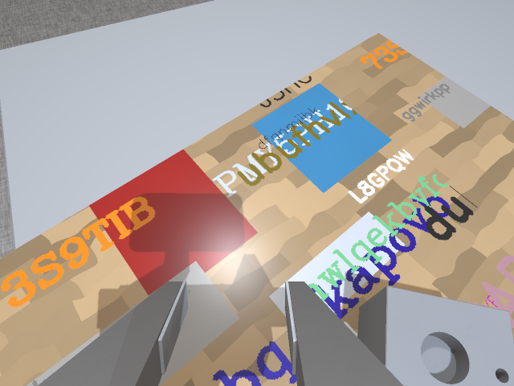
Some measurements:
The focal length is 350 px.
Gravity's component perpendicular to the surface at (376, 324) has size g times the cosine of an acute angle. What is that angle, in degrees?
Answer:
Around 90°
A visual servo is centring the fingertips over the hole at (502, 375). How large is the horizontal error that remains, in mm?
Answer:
Around 129 millimetres
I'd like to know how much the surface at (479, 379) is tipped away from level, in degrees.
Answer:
Around 0°
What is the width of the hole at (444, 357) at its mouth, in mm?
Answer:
Around 23 millimetres
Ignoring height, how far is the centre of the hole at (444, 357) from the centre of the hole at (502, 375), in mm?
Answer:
Around 27 millimetres
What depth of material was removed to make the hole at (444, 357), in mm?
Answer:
Around 12 millimetres
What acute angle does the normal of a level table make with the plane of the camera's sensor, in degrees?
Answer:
Around 60°
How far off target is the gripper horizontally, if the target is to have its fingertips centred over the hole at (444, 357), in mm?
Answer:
Around 102 millimetres
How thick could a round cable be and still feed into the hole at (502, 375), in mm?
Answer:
Around 6 millimetres
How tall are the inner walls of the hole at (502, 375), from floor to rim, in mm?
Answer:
Around 9 millimetres
